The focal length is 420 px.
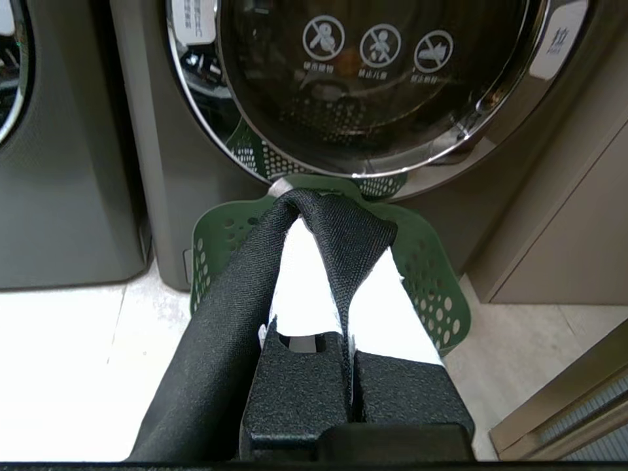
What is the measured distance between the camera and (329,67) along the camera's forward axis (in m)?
0.569

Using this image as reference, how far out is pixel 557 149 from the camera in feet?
2.455

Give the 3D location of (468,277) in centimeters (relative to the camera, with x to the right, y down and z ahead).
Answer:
(36.4, 9.9, 102.5)

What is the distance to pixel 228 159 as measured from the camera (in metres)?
0.651

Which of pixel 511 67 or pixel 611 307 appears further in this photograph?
pixel 611 307

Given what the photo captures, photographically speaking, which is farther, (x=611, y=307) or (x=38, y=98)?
(x=611, y=307)

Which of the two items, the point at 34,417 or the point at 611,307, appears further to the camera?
the point at 611,307

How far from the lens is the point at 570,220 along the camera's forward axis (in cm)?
82.1

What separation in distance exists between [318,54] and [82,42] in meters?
0.310

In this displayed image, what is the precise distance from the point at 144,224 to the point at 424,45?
60.0 cm

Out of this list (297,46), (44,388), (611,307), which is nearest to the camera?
(297,46)

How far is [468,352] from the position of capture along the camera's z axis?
36.36 inches

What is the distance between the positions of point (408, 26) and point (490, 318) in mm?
697

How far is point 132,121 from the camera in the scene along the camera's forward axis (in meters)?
0.624

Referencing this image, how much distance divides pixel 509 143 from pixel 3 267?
92.9 cm

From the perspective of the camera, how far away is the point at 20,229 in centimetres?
72.3

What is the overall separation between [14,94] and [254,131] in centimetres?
32.4

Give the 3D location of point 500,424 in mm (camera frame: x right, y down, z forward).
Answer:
(328, 333, 763)

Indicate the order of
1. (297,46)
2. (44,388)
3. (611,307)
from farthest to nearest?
(611,307)
(44,388)
(297,46)

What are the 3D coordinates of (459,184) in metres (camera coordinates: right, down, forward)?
(0.247, -0.088, 0.740)

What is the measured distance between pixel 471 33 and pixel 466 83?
0.228ft

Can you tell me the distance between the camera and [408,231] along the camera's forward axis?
2.401 feet

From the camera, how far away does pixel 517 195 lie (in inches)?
33.05
